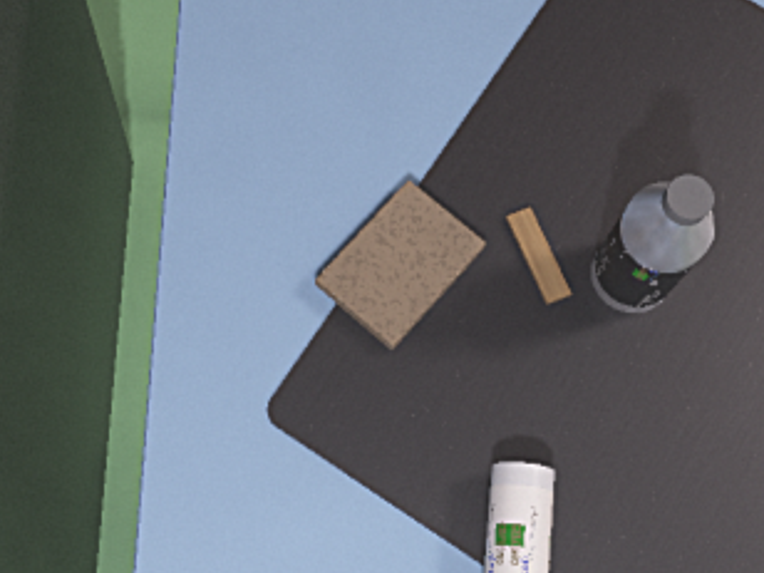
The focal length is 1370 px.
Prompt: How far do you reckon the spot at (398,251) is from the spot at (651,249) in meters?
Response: 0.193 m.

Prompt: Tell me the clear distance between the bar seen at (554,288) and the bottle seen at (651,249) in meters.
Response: 0.020 m.

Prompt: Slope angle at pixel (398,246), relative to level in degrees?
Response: 0°.

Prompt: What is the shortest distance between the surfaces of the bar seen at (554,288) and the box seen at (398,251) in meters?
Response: 0.026 m.

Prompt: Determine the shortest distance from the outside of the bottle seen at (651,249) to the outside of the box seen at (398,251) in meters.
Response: 0.081 m.

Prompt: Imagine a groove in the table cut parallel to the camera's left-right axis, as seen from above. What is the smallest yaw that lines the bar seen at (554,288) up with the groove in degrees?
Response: 68°.

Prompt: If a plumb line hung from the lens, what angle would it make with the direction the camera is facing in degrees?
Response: 17°.

